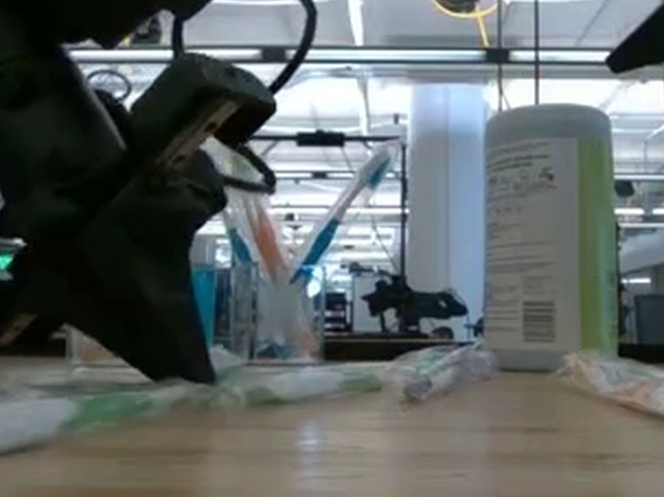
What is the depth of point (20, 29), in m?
0.31
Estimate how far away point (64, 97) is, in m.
0.30
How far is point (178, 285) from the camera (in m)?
0.30
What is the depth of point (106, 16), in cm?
31.6
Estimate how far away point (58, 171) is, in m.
0.28
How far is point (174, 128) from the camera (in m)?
0.28
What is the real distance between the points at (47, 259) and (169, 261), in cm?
4.9
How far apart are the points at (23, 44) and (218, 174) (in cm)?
10.5
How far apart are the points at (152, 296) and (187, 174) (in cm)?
8.5
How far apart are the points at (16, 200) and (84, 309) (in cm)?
5.3
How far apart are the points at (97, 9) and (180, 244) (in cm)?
11.0
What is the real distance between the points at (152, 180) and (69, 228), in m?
0.04
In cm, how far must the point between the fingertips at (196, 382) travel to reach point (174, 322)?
2.6
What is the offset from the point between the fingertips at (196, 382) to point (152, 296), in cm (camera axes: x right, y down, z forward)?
-1.5, -3.5, -1.0
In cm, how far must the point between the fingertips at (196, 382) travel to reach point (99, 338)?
4.2
